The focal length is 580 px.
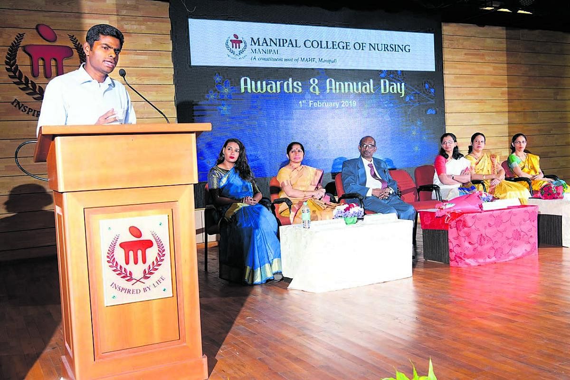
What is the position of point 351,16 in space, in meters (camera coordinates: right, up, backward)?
(0.80, 2.09, -6.98)

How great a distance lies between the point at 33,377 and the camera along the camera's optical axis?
8.39 ft

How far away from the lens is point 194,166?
2268 millimetres

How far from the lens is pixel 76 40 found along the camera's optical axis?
5.77 m

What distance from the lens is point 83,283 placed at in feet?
6.87

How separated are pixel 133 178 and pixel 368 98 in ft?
17.5

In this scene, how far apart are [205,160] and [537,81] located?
210 inches

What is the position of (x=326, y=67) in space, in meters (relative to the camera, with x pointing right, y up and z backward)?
(0.49, 1.45, -6.86)

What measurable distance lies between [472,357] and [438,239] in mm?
2295

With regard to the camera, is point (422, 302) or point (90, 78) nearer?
point (90, 78)

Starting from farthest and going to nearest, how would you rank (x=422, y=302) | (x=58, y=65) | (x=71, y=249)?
(x=58, y=65) > (x=422, y=302) > (x=71, y=249)

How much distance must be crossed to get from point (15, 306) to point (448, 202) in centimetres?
338

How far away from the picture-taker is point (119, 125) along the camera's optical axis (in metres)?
2.09

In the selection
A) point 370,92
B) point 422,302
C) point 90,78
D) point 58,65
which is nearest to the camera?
point 90,78

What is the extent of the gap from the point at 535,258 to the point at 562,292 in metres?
1.24

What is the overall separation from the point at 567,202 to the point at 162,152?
13.6 ft

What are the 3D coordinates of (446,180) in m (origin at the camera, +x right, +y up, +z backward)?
(1.65, 0.10, -5.90)

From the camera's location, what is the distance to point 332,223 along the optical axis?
4.28 m

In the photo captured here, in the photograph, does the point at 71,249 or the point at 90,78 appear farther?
the point at 90,78

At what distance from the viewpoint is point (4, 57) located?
17.9ft

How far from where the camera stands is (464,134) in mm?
7914

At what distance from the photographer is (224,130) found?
618 centimetres
